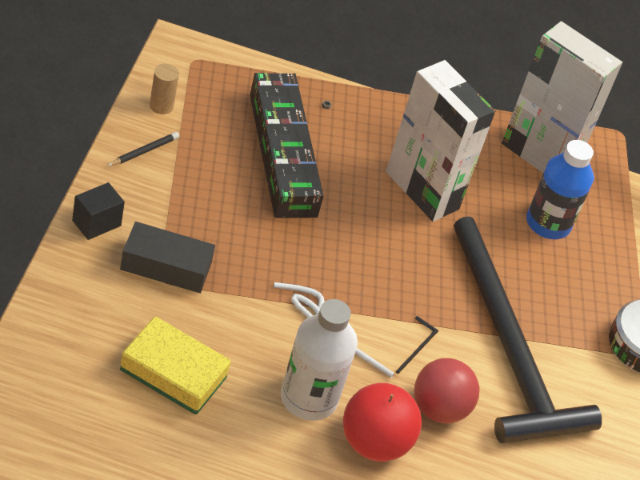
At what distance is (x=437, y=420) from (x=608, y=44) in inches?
67.51

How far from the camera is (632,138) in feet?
10.148

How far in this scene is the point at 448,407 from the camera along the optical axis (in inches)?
66.22

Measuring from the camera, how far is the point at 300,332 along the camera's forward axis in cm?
163.8

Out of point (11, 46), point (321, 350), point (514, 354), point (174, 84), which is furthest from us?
point (11, 46)

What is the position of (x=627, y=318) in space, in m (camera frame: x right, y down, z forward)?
(0.333, 0.085, 1.819)

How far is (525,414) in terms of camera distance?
172.4 centimetres

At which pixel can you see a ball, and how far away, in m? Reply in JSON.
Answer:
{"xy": [446, 390], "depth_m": 1.679}

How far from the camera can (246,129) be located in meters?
1.950

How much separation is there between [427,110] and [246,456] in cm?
44.2

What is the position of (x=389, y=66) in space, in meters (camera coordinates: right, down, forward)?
(0.128, -0.320, 3.100)

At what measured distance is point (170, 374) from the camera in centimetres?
166.6

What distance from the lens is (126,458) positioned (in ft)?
5.342

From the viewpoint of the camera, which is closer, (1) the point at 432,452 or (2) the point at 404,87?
(1) the point at 432,452

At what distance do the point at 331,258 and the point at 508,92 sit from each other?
1.347 metres

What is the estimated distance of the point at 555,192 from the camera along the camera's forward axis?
1872 millimetres

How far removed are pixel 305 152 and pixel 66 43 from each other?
120.4cm

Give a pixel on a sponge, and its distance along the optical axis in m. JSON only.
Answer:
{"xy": [174, 365], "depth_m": 1.675}

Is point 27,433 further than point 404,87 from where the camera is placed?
No
